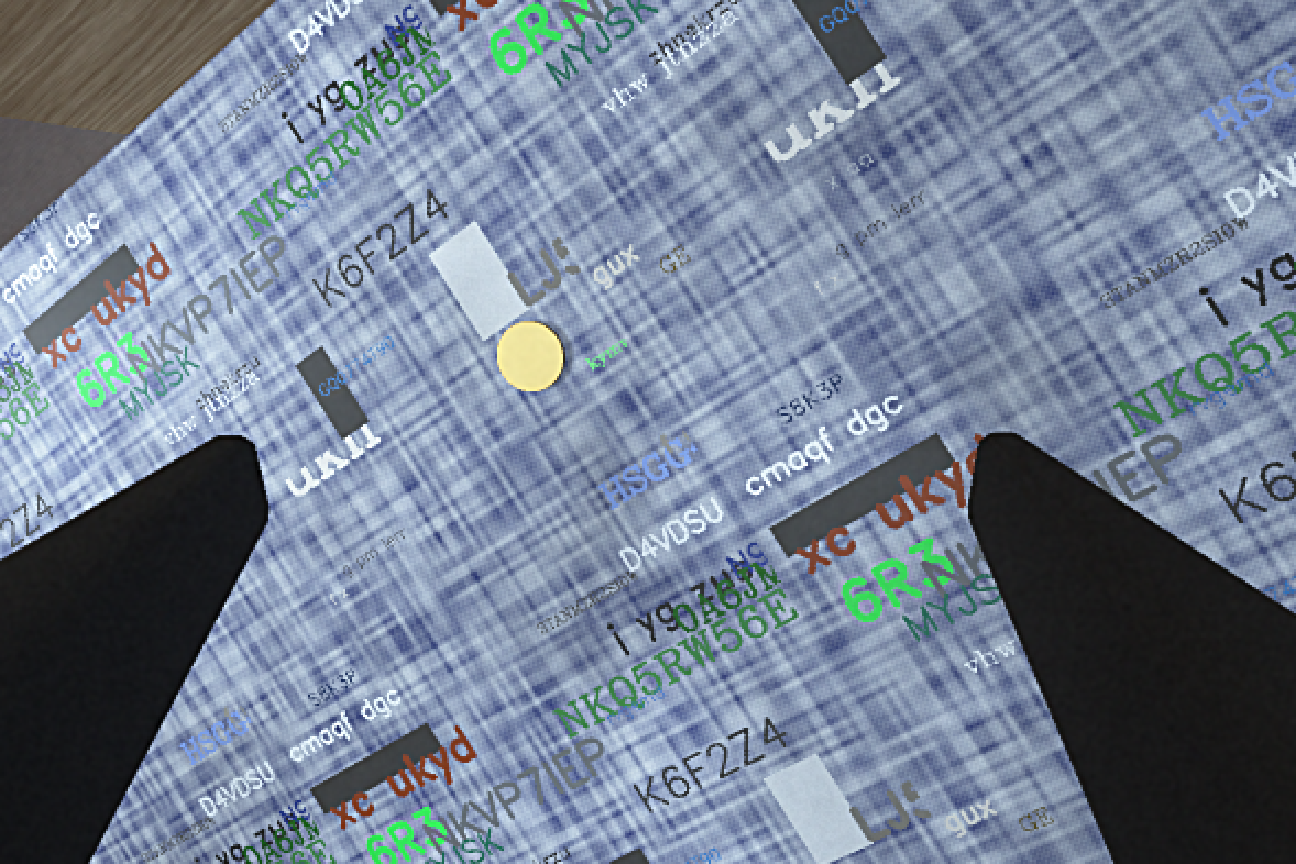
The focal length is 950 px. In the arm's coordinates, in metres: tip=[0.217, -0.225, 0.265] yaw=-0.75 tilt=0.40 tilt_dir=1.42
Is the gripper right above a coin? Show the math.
Coin: at (531, 357)
Going straight down, the gripper lands at: (764, 347)
Offset right in the picture ≈ -0.079 m
Offset up in the picture ≈ -0.005 m
Picture right, in the arm's axes = (cos(yaw), sin(yaw)) = (cos(-0.75), sin(-0.75)) = (0.732, -0.682)
Picture up, in the arm's axes = (-sin(yaw), cos(yaw)) = (0.682, 0.732)
Move = offset right × picture right + offset up × picture up = -0.079 × (0.732, -0.682) + (-0.005) × (0.682, 0.732) = (-0.061, 0.050) m
New position = tip + move = (0.217, -0.225) + (-0.061, 0.050) = (0.156, -0.175) m
Length of the move = √((-0.061)² + 0.050²) = 0.079 m
Lined up (within 0.02 m)? 0.079 ≥ 0.02, so no
